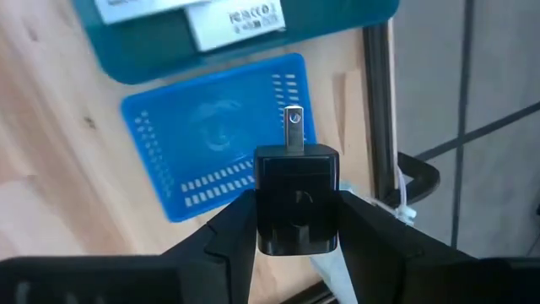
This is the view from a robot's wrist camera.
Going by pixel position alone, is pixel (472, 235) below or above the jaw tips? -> below
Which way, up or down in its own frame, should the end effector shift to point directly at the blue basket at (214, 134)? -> down
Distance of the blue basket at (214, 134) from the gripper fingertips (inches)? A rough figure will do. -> 8 inches
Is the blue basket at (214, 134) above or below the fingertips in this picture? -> above
